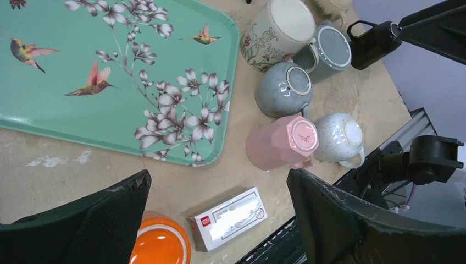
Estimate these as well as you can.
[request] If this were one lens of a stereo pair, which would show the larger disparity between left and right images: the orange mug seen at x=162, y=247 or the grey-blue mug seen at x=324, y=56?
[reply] the orange mug
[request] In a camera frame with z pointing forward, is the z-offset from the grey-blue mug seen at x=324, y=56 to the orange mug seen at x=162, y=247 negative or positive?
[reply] negative
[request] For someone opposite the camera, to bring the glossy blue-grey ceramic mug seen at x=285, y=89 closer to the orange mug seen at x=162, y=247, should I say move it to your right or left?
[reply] right
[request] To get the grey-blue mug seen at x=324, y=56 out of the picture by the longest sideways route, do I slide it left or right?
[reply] left
